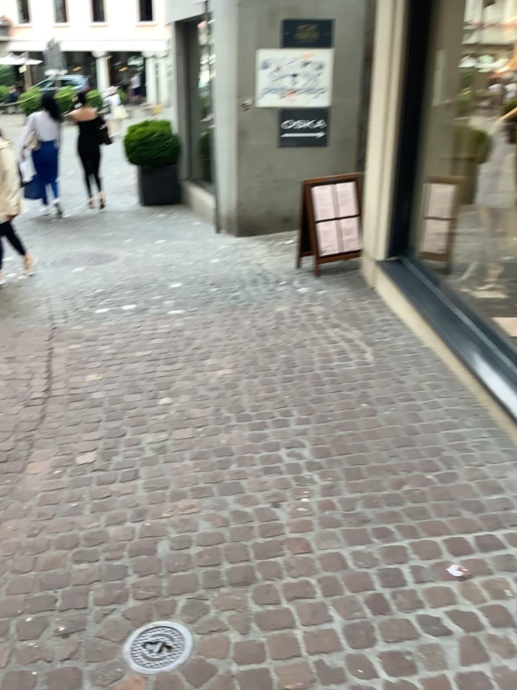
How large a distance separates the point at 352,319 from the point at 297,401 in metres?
1.43

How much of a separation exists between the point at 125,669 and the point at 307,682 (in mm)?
507

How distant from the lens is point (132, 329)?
484 centimetres

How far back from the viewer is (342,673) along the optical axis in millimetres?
1922

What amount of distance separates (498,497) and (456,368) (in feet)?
4.14

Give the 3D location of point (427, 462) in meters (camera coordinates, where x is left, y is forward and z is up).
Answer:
(-0.72, 2.98, -0.50)

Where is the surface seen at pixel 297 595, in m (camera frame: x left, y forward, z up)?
(-0.12, 2.22, -0.79)

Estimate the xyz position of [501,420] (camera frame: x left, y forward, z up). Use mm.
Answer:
(-1150, 3301, -356)

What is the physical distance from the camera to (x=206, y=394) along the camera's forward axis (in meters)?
3.76

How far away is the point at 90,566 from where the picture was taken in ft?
7.81

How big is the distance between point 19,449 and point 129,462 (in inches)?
21.8

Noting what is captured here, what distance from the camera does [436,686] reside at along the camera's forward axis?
1876 mm

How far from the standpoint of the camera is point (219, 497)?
2.78 metres

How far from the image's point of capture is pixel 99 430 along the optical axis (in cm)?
338

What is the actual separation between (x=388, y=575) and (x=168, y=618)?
72cm

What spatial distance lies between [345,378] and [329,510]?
1.33 m

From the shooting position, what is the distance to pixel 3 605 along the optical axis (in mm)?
2203

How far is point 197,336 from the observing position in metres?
4.67
